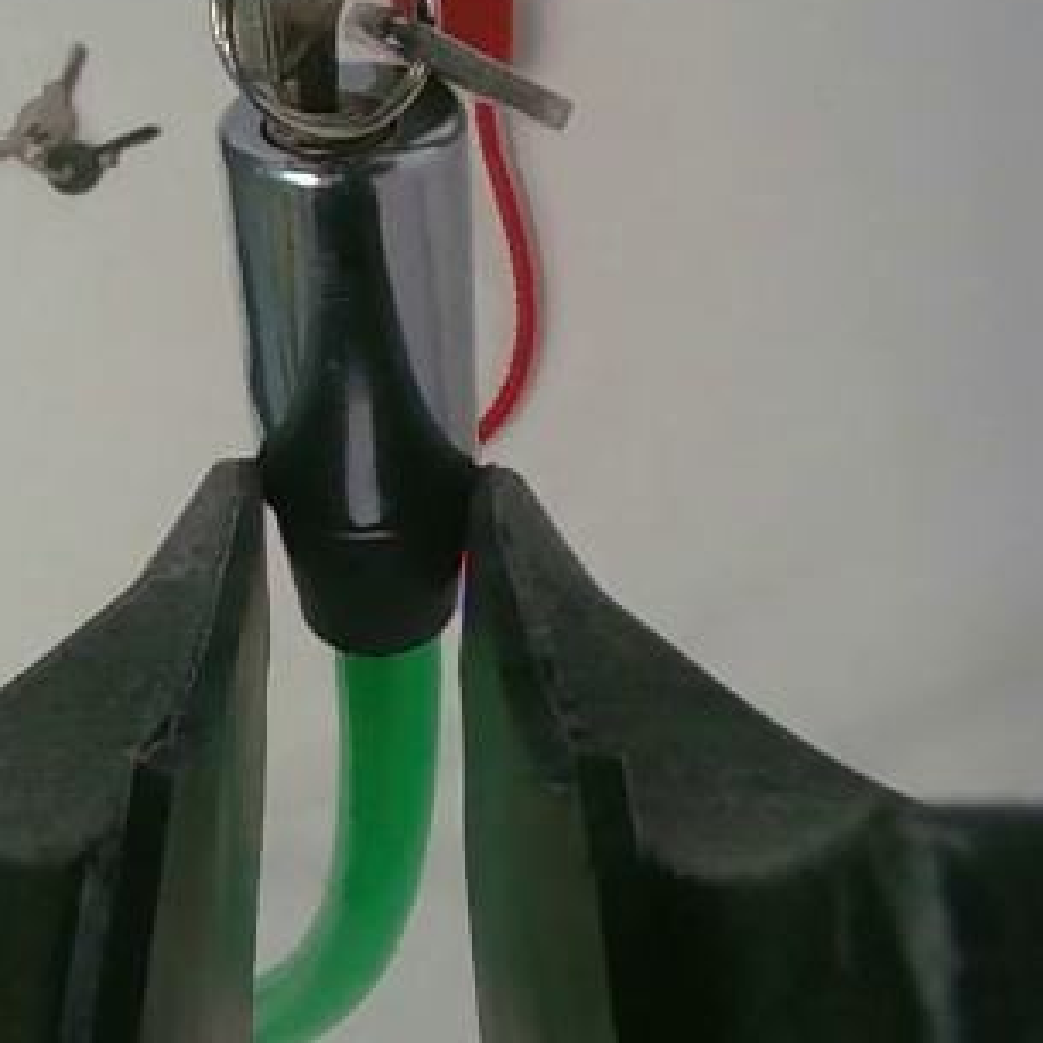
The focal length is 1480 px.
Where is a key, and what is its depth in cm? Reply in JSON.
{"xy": [80, 162], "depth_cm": 40.5}
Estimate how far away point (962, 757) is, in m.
0.390
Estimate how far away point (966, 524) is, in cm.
40.3
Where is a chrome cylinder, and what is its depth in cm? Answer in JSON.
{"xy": [350, 220], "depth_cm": 11.9}
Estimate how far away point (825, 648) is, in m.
0.393
